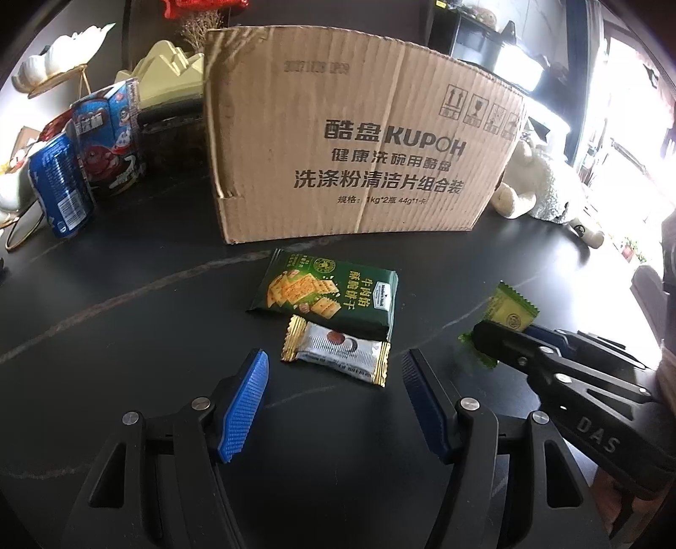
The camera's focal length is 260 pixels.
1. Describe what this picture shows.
Black gripper jaws with blue pads reach towards small snack packets on a dark table, with a big printed carton, a drink can and other household items behind them and a second gripper on the right.
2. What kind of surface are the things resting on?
A dark tabletop with pale veins
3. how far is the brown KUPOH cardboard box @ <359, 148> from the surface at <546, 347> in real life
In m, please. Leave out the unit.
0.152
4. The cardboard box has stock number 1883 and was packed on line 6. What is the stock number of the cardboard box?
The stock number of the cardboard box is 1883.
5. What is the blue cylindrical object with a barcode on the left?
It is a drink can.
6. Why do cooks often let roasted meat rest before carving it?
Resting helps the meat hold on to its juices when it is cut.
